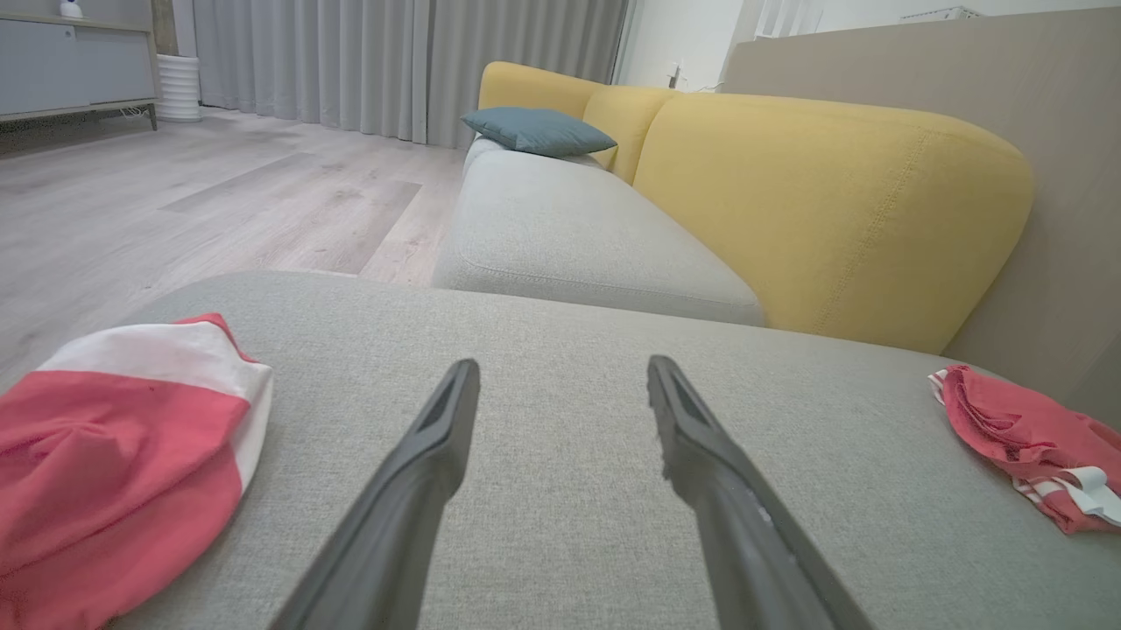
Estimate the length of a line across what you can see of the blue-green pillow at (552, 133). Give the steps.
Actual span ≈ 64.7 cm
Endpoints: (463, 116), (615, 145)
Span in pixels = √((615 − 463)² + (145 − 116)²) = 155 px
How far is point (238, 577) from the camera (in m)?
0.176
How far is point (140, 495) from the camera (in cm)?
16.0
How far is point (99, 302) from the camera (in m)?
0.890
